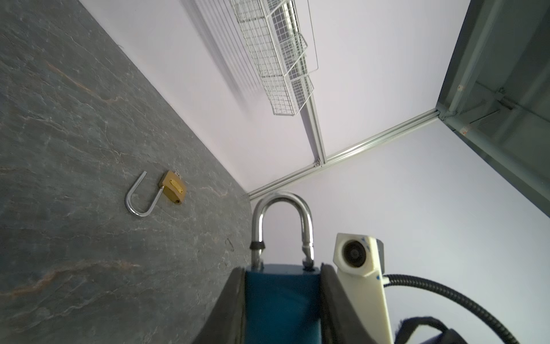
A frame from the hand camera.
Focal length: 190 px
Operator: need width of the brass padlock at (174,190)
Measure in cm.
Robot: Just about 5.7 cm.
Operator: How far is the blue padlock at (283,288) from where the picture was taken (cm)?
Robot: Roughly 8.5 cm from the viewpoint.
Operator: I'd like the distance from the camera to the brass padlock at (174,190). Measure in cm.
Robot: The brass padlock at (174,190) sits about 38.8 cm away.
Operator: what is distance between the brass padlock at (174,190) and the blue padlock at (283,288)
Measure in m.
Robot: Around 0.369 m.
